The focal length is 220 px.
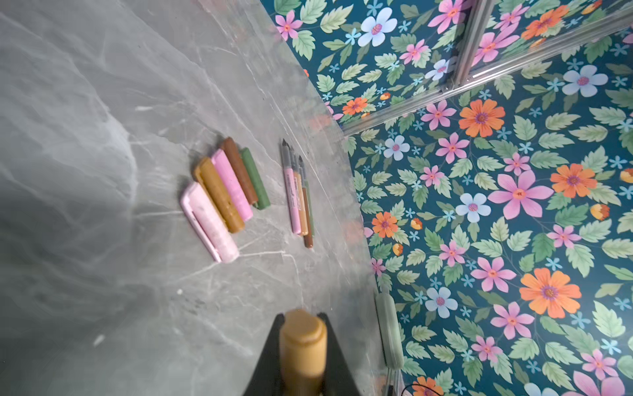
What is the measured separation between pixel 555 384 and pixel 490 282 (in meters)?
0.253

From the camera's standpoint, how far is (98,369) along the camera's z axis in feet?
0.306

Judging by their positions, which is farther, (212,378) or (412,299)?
(412,299)

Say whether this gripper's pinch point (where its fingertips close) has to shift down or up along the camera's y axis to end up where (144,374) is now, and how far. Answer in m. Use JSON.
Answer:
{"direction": "down", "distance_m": 0.028}

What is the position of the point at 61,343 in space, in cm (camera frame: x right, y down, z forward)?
(-9.4, 5.2, 8.6)

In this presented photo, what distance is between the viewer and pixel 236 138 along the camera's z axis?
219mm

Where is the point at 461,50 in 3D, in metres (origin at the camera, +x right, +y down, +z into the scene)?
(0.428, -0.379, 0.599)

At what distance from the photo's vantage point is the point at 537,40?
63.4cm

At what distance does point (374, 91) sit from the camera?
0.719 meters

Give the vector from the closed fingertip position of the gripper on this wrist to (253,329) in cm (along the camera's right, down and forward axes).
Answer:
(-4.0, 4.7, 8.6)

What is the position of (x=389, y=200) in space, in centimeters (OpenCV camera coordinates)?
(31.3, 0.1, 80.5)

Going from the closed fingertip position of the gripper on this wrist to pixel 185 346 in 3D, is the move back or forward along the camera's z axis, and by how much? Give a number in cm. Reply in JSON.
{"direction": "forward", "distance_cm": 3.4}

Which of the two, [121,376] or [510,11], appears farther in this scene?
[510,11]

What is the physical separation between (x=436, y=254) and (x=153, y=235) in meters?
0.810

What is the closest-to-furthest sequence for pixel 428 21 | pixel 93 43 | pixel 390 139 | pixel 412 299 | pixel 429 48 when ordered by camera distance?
1. pixel 93 43
2. pixel 428 21
3. pixel 429 48
4. pixel 412 299
5. pixel 390 139

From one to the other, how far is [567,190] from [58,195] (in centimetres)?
97.8

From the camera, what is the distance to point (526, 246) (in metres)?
0.634

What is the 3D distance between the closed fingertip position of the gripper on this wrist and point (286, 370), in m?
0.036

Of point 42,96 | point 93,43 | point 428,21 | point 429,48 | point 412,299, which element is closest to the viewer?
point 42,96

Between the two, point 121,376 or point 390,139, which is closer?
point 121,376

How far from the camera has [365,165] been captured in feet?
2.807

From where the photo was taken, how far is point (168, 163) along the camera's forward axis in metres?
0.146

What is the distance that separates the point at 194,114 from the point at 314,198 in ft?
0.788

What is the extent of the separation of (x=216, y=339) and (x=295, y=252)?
0.140 metres

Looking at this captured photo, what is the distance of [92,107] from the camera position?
114mm

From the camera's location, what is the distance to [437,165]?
29.63 inches

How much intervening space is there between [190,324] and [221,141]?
0.136m
